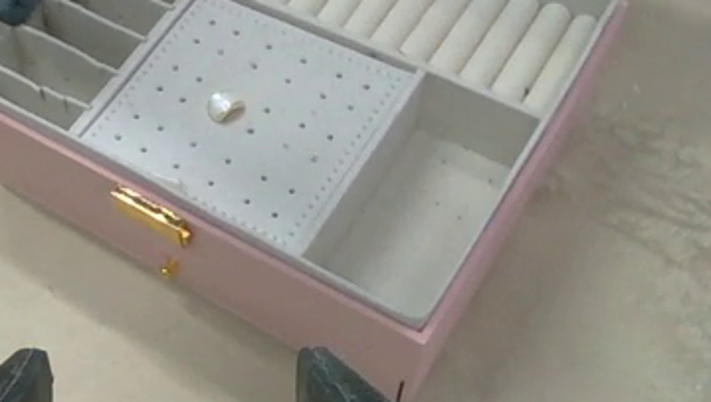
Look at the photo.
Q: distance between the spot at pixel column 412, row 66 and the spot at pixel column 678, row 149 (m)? Roughly 0.147m.
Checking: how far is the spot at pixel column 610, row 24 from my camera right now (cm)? Roughly 36.4cm.
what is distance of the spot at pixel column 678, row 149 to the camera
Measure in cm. Roughly 43.1cm.
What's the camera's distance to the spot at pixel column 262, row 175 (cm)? Roughly 33.0cm.
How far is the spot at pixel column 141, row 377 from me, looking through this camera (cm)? Roughly 36.3cm.
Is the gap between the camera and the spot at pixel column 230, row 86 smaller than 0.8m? Yes.
